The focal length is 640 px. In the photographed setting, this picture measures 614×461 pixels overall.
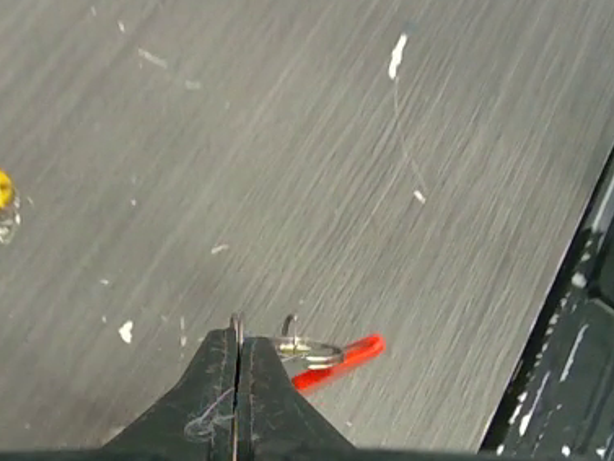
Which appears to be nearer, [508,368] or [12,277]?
[12,277]

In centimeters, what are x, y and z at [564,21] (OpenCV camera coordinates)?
(17.3, -14.0, 45.9)

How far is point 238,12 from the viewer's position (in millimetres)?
380

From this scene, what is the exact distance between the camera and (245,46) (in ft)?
1.228

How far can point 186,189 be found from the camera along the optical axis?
336 mm

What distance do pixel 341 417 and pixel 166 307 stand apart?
0.106 m

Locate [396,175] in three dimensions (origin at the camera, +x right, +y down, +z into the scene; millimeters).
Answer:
(51, -32, 379)

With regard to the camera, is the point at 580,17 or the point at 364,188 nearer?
the point at 364,188

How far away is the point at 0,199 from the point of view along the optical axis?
299 mm

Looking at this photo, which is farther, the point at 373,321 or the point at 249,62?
the point at 249,62

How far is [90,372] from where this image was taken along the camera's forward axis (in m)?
0.292

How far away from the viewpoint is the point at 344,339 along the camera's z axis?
0.338 m

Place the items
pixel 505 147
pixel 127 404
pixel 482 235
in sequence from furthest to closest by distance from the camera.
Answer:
pixel 505 147 > pixel 482 235 > pixel 127 404

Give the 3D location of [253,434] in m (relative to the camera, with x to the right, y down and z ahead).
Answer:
(-0.007, 0.028, 0.084)

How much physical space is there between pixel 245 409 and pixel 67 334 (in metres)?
0.226

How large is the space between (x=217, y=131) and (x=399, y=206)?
0.112 meters

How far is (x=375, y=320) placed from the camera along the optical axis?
0.348 metres

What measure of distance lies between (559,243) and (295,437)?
35.2cm

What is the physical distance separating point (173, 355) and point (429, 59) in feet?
0.796

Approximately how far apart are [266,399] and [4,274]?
0.783 ft

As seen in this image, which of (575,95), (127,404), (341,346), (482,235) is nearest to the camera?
(127,404)

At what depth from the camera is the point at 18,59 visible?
32.8cm

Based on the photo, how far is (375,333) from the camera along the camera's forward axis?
13.59 inches
